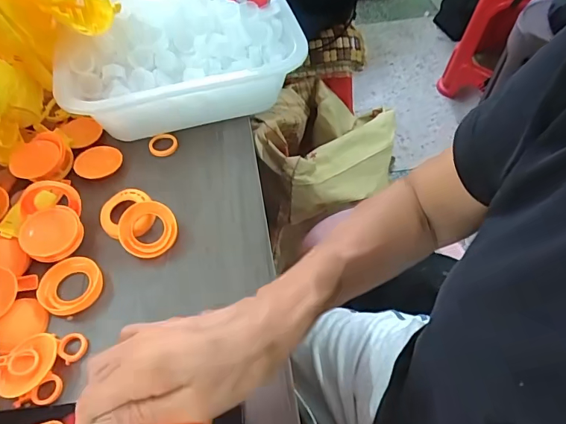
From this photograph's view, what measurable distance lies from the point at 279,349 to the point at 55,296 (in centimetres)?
26.7

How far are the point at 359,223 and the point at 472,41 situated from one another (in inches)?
53.02

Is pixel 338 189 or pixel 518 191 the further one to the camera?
pixel 338 189

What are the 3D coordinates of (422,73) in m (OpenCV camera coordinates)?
(0.531, -0.531, 1.616)

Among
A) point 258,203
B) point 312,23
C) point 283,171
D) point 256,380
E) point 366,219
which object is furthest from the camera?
point 312,23

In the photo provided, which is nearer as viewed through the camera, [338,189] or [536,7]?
[338,189]

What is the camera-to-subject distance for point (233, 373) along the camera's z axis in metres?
0.232

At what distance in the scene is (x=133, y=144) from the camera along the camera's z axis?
0.519 meters

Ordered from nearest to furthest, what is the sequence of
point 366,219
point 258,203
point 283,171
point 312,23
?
1. point 366,219
2. point 258,203
3. point 283,171
4. point 312,23

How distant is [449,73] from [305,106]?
2.251 feet

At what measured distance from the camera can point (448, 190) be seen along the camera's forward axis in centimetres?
35.8

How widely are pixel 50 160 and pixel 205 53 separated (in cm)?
22.2

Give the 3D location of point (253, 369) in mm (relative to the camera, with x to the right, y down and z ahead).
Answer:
(-17, 87, 238)

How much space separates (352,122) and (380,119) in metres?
0.186

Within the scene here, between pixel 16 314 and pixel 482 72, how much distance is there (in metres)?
1.560

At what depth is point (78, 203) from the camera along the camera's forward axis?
0.445m

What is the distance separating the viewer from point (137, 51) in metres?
0.511

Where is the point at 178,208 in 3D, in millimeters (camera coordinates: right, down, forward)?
(-117, -5, 469)

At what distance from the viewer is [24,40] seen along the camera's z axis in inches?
18.45

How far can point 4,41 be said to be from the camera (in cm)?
46.4

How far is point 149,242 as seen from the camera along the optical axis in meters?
0.437

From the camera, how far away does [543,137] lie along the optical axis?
0.776 feet

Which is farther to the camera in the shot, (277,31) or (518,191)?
(277,31)
